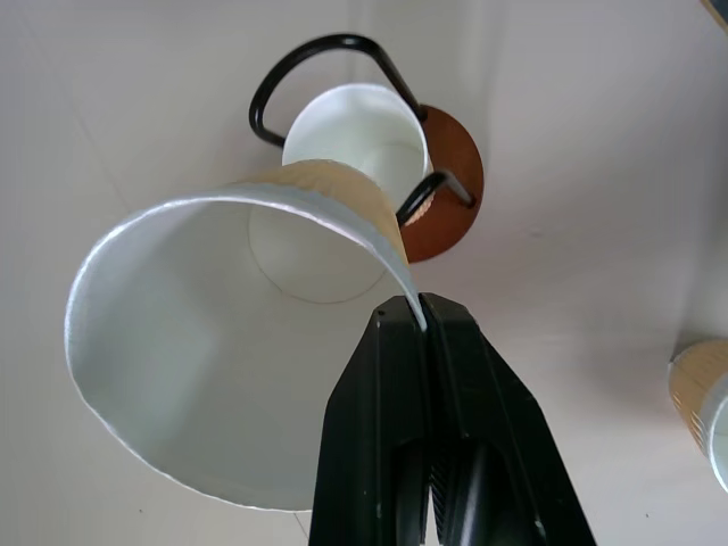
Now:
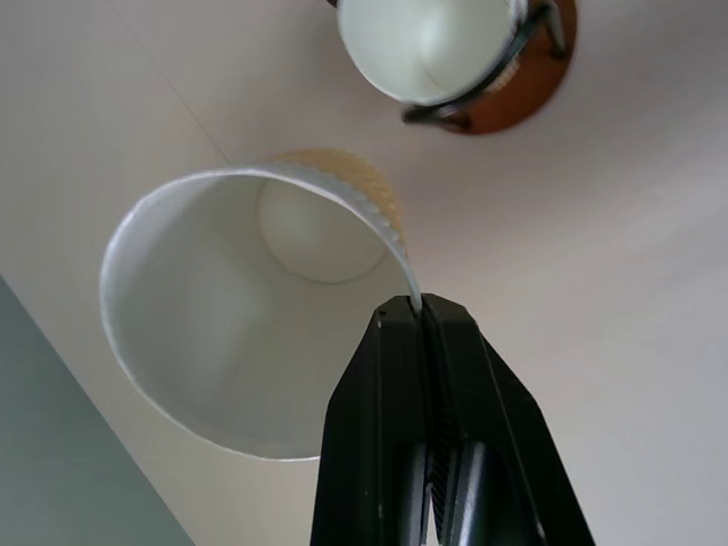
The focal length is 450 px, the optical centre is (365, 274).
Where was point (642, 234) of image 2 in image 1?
[541, 367]
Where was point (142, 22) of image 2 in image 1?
[86, 104]
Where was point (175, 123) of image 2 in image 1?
[101, 203]
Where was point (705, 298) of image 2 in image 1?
[597, 433]
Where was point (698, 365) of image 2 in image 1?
[593, 501]
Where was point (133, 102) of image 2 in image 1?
[60, 176]
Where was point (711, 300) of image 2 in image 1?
[602, 436]
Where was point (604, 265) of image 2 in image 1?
hidden
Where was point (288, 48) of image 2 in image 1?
[227, 152]
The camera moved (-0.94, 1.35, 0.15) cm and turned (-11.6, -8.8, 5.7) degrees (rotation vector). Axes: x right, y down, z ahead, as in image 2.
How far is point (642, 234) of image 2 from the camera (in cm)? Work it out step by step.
Same point in image 1: (541, 367)
Lens distortion: small
Corrected for the turn = (541, 367) rotated by (11.6, 8.8, -5.7) degrees = (627, 256)
Disparity in y = 256 - 234 = 22 px
Pixels from centre = 256 - 274 = -18 px
Depth = (focal length * move down - pixels from centre * move ahead) / disparity = (450 * 1.35 - (-18) * 0.15) / 22 = (607.5 - (-2.7)) / 22 = 610.2 / 22 = 27.7 cm
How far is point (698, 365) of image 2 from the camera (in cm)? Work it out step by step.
Same point in image 1: (593, 501)
Lens distortion: too large to triangulate
Depth ~ 28.0 cm
